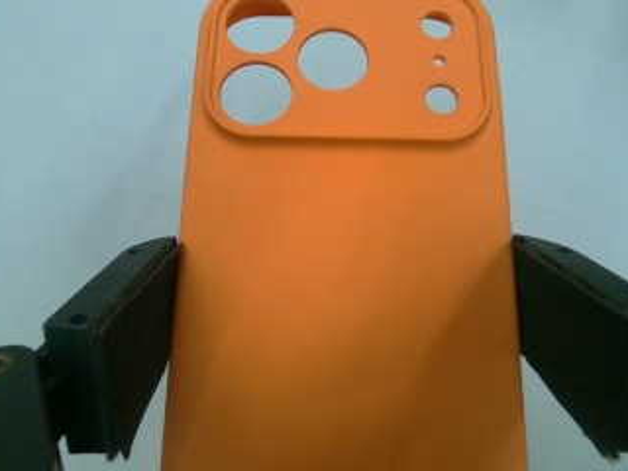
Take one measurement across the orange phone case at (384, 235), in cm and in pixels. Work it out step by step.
Actual size ≈ 6.7 cm
Opposite edges: (181, 235), (509, 235)
Size in pixels = 509 − 181 = 328 px
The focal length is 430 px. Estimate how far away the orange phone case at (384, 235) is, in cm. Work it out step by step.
Distance from the camera = focal length × actual size ÷ size in pixels = 430 × 6.7 ÷ 328 = 8.8 cm
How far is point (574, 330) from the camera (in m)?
0.070
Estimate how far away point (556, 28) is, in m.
0.223
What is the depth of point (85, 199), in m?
0.197
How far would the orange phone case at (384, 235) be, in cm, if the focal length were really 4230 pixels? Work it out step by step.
Distance from the camera = focal length × actual size ÷ size in pixels = 4230 × 6.7 ÷ 328 = 86.4 cm
